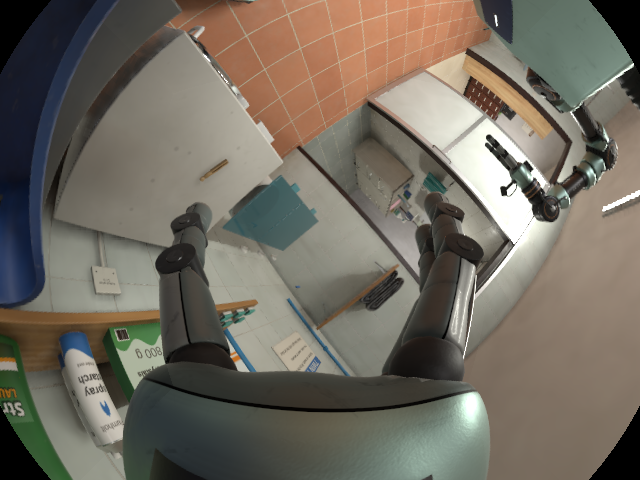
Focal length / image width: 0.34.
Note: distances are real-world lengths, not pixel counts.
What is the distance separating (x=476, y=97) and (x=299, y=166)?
418.0cm

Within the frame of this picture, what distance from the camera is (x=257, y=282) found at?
134.4cm

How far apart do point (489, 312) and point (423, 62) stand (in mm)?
2850

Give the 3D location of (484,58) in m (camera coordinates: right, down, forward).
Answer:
(2.525, -2.786, 1.783)

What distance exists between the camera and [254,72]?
1.078 metres

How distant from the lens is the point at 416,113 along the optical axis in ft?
5.900

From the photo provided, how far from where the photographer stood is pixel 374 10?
38.65 inches

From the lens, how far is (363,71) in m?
1.585

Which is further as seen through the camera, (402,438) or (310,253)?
(310,253)

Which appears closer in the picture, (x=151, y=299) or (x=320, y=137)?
(x=151, y=299)

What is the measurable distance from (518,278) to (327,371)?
1818 mm

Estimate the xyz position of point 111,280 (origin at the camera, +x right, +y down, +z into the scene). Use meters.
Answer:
(-0.573, 0.111, 0.393)

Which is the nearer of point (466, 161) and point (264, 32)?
point (264, 32)

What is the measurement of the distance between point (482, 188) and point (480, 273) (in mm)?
761

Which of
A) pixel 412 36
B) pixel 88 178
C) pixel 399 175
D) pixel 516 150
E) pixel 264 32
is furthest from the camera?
pixel 399 175

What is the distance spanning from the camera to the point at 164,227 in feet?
2.015

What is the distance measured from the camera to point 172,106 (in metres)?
0.344

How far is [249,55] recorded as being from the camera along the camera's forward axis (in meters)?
0.946

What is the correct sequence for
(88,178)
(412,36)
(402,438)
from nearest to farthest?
(402,438) → (88,178) → (412,36)

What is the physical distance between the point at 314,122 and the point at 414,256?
275.7 cm

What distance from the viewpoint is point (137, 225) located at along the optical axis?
0.515 m

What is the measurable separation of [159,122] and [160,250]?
0.537 metres

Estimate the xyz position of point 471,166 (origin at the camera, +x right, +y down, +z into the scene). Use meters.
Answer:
(1.408, -0.683, 1.597)
